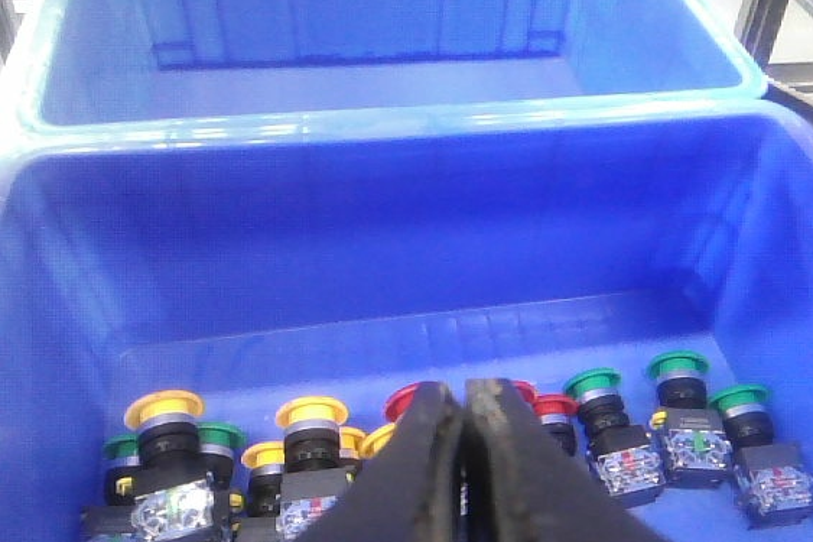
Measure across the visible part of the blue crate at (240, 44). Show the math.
Actual span ~ 43.2 cm
Opposite edges: (19, 47), (740, 47)
Span in pixels = 740 - 19 = 721 px
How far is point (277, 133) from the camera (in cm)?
36.1
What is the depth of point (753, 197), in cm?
43.4
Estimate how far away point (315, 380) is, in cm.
44.6
